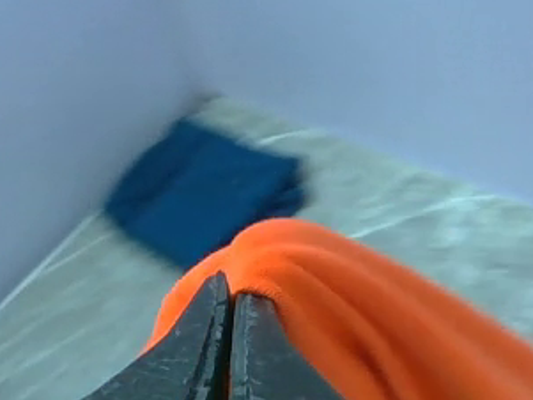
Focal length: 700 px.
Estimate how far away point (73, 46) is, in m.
0.900
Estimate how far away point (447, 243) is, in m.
0.761
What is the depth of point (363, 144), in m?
0.899
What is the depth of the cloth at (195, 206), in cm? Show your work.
Actual size ≈ 18.5 cm
Edge pixels: (153, 249), (253, 149)
Size in pixels = √((253 - 153)² + (249 - 149)²) = 141 px
Depth = focal length × actual size / size in pixels = 700 × 18.5 / 141 = 91.8 cm
